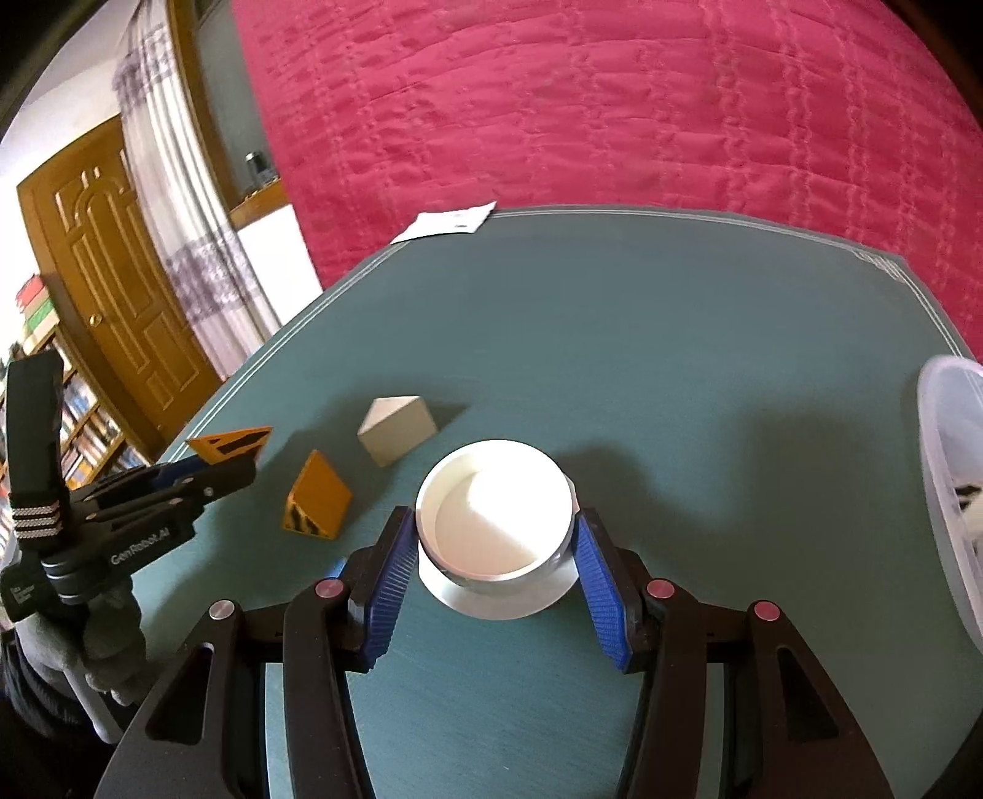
### Towing the beige prism and the white round cup away from the lens together, is the white round cup the trailing one?
Yes.

### If the two objects were slid sideways until they lined up along the camera's line of sight, which would block the other from view, the white round cup or the beige prism?
The white round cup.

